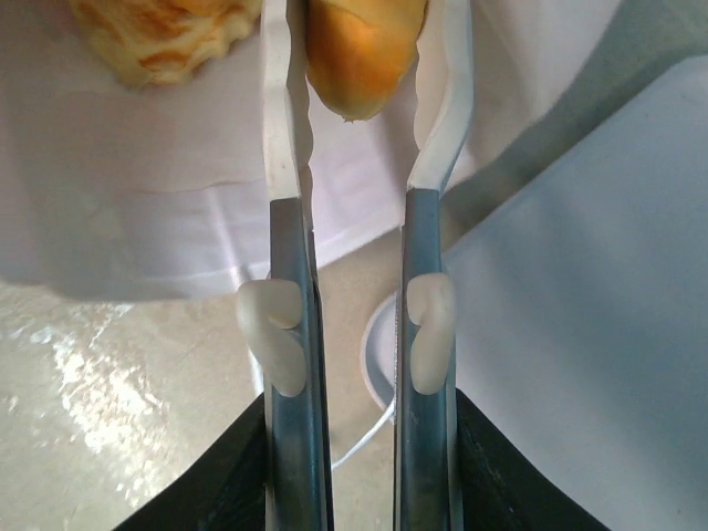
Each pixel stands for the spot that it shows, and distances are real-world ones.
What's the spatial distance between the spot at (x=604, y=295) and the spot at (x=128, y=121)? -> approximately 26.3 cm
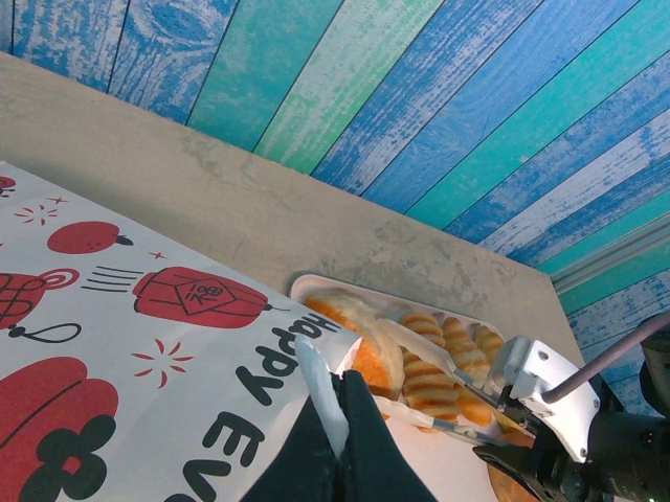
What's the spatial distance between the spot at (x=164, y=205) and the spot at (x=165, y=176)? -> approximately 4.2 cm
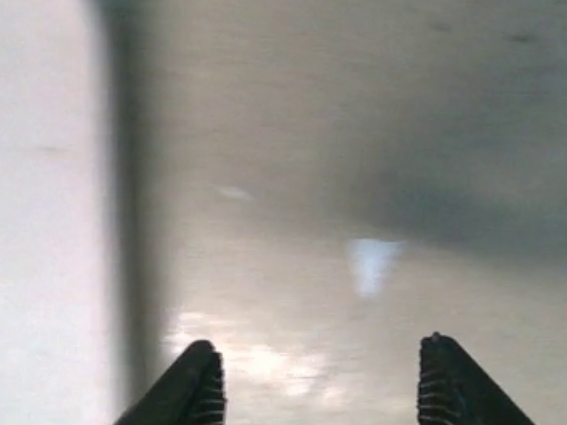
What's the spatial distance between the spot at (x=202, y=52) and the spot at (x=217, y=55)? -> approximately 0.3 cm
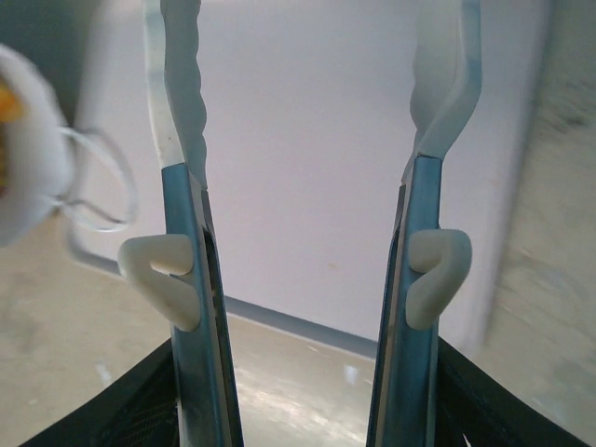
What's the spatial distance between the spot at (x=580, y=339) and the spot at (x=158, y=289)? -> approximately 24.6 cm
